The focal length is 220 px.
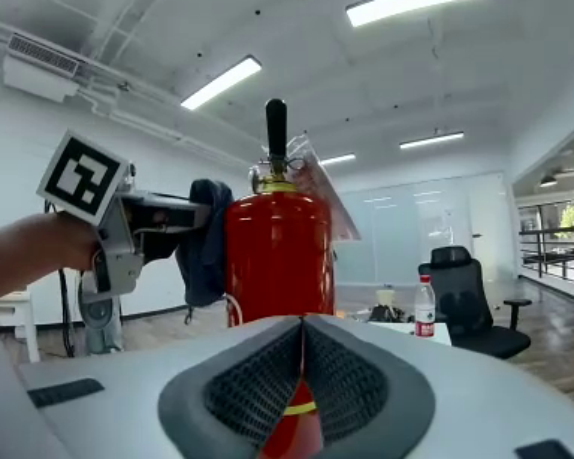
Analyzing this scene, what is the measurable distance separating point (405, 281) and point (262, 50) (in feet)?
16.474

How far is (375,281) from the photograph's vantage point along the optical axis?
482.2 cm

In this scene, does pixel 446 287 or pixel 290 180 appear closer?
pixel 290 180

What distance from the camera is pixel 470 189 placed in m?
3.876

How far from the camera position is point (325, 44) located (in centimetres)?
239.8

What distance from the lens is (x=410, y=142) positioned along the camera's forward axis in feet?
11.675

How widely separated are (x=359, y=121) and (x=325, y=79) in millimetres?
1524

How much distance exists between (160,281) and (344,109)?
14.781ft

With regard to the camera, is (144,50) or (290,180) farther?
(144,50)

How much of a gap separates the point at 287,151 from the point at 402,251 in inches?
197.78

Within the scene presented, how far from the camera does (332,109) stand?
13.048 feet

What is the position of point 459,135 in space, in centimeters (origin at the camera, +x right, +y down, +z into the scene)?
(299.6, -158.9, 307.6)

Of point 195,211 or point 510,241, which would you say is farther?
point 510,241

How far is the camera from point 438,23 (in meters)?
1.763

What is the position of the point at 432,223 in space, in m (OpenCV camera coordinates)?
(3.112, -0.076, 4.288)

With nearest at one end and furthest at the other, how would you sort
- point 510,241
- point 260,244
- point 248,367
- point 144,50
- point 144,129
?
point 248,367
point 260,244
point 144,50
point 144,129
point 510,241

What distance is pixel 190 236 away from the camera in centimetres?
26.6

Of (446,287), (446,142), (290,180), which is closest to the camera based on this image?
(290,180)

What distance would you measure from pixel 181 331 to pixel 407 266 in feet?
14.261

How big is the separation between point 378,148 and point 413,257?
2683 mm

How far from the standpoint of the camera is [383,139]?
475.6 cm

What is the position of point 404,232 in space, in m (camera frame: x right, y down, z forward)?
(2.572, 0.102, 4.599)

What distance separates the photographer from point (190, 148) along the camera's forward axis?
377.0cm
